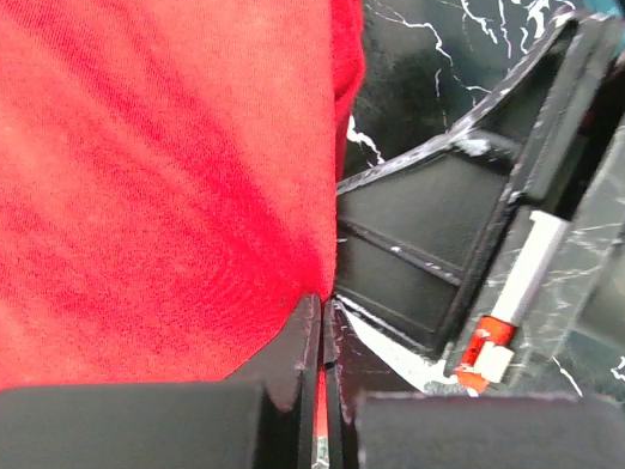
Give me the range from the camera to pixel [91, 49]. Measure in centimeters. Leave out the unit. 14.7
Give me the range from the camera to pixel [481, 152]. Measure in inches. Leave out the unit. 5.0
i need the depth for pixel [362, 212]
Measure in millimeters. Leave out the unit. 145
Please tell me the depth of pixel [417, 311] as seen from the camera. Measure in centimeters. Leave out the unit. 13.8
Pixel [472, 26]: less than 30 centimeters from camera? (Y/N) Y.
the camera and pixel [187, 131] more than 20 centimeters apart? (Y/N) N.
